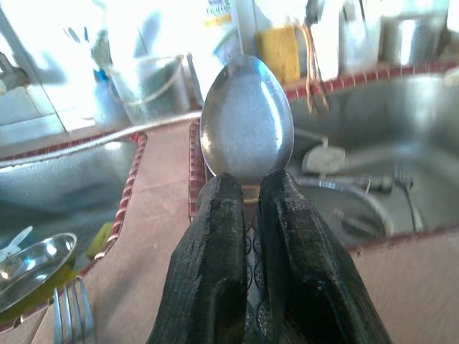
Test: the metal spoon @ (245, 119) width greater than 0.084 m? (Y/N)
N
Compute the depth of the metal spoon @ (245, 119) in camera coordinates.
Its depth is about 11.5 cm.
